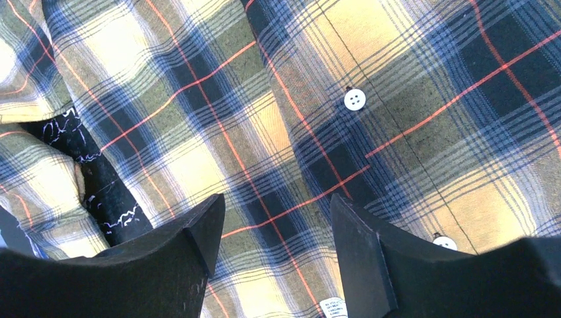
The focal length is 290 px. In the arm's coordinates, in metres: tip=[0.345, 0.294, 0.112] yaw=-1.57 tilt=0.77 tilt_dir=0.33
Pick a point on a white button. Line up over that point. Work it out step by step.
White button: pixel (355, 97)
Going straight down, the gripper lands at: (286, 180)
Error right in the image: about 0.042 m
Error up in the image: about 0.051 m
Image right, in the arm's axes = (cos(yaw), sin(yaw)) = (cos(-1.57), sin(-1.57)) = (0.001, -1.000)
Image up, in the arm's axes = (-sin(yaw), cos(yaw)) = (1.000, 0.001)
Move = error right * image right + error up * image up = 0.042 * (0.001, -1.000) + 0.051 * (1.000, 0.001) = (0.051, -0.042) m
New position = tip + move = (0.345, 0.294) + (0.051, -0.042) = (0.396, 0.252) m
Distance to move = sqrt(0.051^2 + (-0.042)^2) = 0.066 m
Lined up before the move (within 0.02 m)? 0.066 >= 0.02, so no
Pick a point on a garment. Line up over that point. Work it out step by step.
Garment: pixel (203, 84)
Going straight down, the gripper lands at: (286, 180)
Error right in the image: about -0.086 m
Error up in the image: about 0.069 m
Image right, in the arm's axes = (cos(yaw), sin(yaw)) = (cos(-1.57), sin(-1.57)) = (0.001, -1.000)
Image up, in the arm's axes = (-sin(yaw), cos(yaw)) = (1.000, 0.001)
Move = error right * image right + error up * image up = -0.086 * (0.001, -1.000) + 0.069 * (1.000, 0.001) = (0.069, 0.086) m
New position = tip + move = (0.345, 0.294) + (0.069, 0.086) = (0.414, 0.380) m
Distance to move = sqrt(0.069^2 + 0.086^2) = 0.110 m
Lined up before the move (within 0.02 m)? 0.110 >= 0.02, so no
